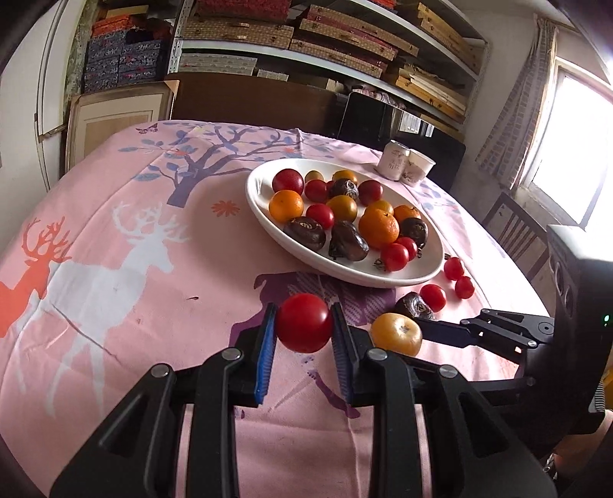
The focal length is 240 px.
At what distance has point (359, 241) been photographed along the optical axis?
21.3cm

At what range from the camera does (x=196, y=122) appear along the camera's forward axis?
1.620 ft

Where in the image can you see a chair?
[513, 230]

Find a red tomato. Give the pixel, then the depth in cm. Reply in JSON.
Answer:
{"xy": [304, 322], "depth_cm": 10.6}

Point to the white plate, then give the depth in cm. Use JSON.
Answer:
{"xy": [264, 218], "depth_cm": 19.9}

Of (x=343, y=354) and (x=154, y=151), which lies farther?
(x=154, y=151)

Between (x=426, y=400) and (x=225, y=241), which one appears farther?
(x=225, y=241)

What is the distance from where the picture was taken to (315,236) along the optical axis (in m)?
0.218

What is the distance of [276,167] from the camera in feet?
1.016

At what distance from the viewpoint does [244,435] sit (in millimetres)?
103

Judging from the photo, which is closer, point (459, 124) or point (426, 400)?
point (426, 400)

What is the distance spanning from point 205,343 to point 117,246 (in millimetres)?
129

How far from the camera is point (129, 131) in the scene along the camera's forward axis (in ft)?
1.300

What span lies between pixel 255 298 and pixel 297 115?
3.791 feet

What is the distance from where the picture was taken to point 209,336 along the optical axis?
5.73 inches

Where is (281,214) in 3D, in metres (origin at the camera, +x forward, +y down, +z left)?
(0.230, -0.037, 0.022)

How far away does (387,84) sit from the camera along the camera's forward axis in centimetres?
105.2

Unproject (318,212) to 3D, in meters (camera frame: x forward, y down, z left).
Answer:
(0.245, -0.042, -0.016)

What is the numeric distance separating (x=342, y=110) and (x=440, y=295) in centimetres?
119.7

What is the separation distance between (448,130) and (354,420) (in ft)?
5.738
